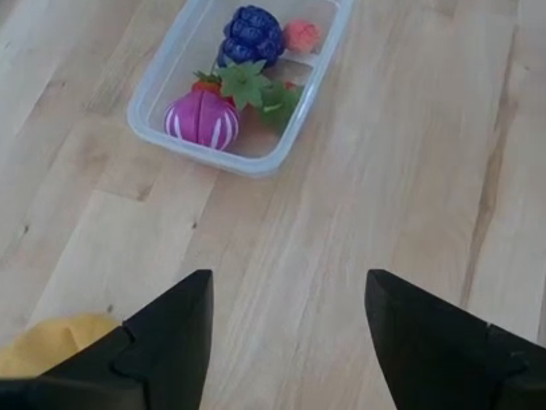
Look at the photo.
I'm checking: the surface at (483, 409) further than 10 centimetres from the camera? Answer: No.
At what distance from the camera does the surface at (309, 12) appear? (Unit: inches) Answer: Measured from the camera, the surface at (309, 12) is 14.2 inches away.
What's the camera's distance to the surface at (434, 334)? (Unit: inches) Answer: The distance between the lens and the surface at (434, 334) is 2.9 inches.
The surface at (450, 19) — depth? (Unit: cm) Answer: From the lens, the surface at (450, 19) is about 37.1 centimetres away.
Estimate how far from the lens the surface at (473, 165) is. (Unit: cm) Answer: Measured from the camera, the surface at (473, 165) is 31.8 centimetres away.
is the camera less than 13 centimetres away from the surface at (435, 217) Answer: No.
